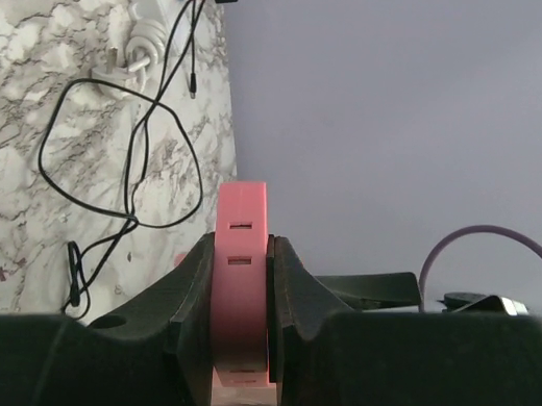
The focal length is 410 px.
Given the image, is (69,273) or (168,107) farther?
(168,107)

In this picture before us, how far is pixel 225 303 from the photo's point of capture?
0.12m

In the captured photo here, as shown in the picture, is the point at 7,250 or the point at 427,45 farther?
the point at 427,45

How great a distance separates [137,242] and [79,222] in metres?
0.10

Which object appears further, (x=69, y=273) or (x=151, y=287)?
(x=69, y=273)

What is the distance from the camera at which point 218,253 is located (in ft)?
0.41

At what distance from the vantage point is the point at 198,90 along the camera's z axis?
573 millimetres

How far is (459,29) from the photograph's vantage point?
2.240 ft

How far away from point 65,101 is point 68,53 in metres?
0.04

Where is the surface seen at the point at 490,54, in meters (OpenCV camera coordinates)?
(0.374, -0.253, 0.689)

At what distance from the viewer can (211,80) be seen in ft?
2.07

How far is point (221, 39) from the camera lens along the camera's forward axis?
0.69 metres

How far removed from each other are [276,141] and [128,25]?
1.517ft

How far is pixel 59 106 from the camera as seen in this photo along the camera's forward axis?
0.27 m

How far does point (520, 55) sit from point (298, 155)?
0.42 meters

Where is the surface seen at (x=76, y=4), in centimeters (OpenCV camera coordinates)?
(-14.2, -14.5, 28.9)

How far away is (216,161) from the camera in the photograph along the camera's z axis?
0.67m
